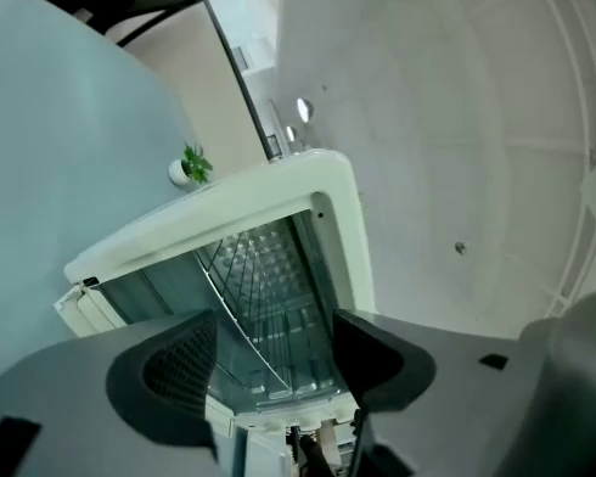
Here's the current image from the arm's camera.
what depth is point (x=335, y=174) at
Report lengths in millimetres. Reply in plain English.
About 94 millimeters from the camera.

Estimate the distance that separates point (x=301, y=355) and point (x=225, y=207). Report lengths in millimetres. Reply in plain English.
The distance is about 351 millimeters.

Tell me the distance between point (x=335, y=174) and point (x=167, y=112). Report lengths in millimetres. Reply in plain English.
It comes to 607 millimeters.

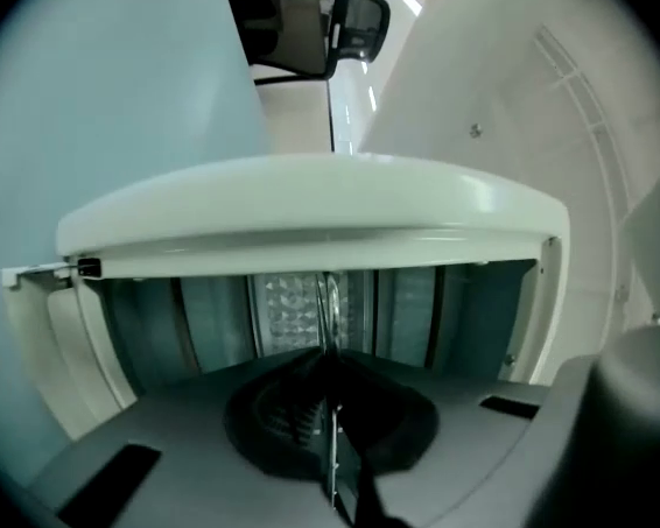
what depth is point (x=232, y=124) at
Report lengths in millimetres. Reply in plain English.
About 247 millimeters from the camera.

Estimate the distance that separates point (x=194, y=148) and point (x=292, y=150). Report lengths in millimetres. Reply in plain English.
The distance is about 566 millimeters.

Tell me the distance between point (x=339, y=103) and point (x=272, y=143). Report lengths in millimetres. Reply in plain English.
It comes to 422 millimeters.

